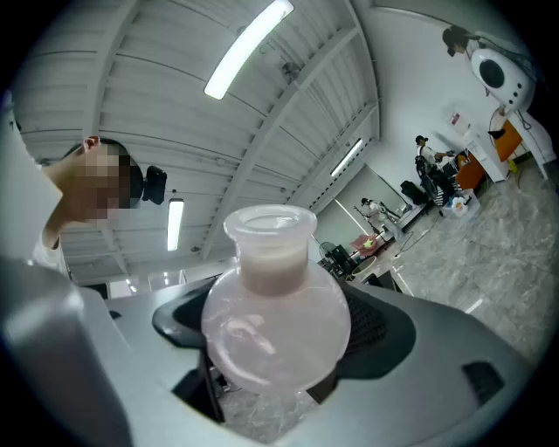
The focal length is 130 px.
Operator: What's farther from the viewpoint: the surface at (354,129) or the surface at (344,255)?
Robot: the surface at (344,255)
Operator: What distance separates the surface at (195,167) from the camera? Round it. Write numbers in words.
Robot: one hundred fifty-one centimetres
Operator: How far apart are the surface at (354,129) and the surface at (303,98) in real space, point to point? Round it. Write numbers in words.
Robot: one hundred sixty-two centimetres
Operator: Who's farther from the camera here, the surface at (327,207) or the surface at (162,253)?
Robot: the surface at (327,207)
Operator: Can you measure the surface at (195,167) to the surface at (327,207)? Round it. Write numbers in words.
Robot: four hundred fifty-five centimetres
